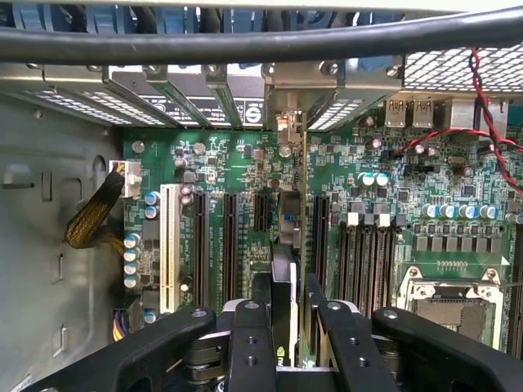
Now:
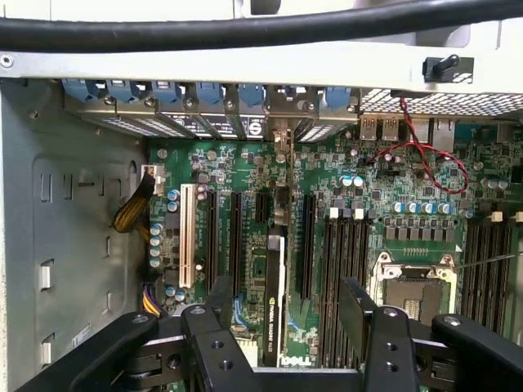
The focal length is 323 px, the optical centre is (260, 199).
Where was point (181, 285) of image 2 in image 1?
[162, 310]
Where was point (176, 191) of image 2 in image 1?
[155, 193]
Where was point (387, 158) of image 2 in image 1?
[419, 150]
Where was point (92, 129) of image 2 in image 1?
[29, 110]
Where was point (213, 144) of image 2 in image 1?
[201, 134]
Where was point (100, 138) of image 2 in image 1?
[43, 123]
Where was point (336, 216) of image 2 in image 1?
[355, 222]
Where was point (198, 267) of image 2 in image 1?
[184, 287]
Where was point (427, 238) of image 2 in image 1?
[468, 250]
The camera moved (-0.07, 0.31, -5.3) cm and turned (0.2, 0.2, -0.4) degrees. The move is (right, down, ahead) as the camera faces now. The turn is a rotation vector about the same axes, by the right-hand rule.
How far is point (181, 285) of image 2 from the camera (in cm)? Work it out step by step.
Same point in image 1: (162, 310)
Lens distortion: small
Without the rotation = (162, 310) rotated by (-0.2, -0.2, 0.4) degrees = (160, 311)
Shift in y = 311 - 285 = 26 px
Pixels from centre = 311 - 199 = 112 px
Depth = (focal length * move down - pixels from centre * move ahead) / shift = (323 * 0.31 - 112 * (-5.3)) / 26 = (100.13 - (-593.6)) / 26 = 693.73 / 26 = 26.7 cm
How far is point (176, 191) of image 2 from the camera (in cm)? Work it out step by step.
Same point in image 1: (155, 193)
Lens distortion: small
Without the rotation = (155, 193) rotated by (-0.2, -0.2, 0.4) degrees = (154, 193)
Shift in x = 154 - 176 = -22 px
Pixels from centre = 154 - 260 = -106 px
Depth = (focal length * move right - pixels from centre * move ahead) / shift = (323 * (-0.07) - (-106) * (-5.3)) / (-22) = (-22.61 - 561.8) / (-22) = -584.41 / (-22) = 26.6 cm
